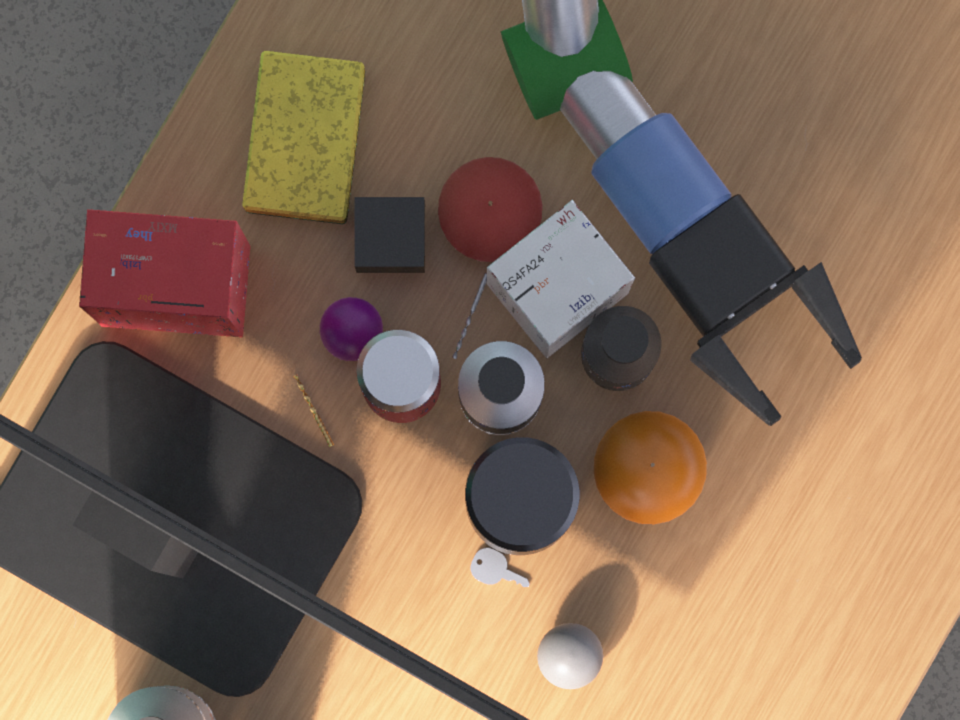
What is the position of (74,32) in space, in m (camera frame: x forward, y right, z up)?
(3.478, -0.343, 0.277)

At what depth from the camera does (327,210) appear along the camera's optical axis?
2745 mm

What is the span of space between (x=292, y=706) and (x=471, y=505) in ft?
0.684

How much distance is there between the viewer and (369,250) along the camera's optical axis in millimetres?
2726

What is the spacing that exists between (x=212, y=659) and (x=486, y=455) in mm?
246

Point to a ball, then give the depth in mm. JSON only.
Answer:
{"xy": [570, 656], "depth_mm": 2709}

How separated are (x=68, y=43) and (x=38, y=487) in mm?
810

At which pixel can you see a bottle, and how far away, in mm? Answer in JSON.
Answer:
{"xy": [620, 348], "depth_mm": 2635}

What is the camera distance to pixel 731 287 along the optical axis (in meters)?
2.666

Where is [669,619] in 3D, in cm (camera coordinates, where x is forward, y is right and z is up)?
(275.5, 12.7, -17.4)

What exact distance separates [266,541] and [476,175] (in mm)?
283

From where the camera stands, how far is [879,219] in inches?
109.21

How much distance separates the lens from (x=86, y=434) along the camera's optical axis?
2.753 metres

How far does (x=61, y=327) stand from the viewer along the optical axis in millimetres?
2768

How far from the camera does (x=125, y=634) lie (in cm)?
274.4

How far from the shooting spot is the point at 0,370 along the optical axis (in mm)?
3458
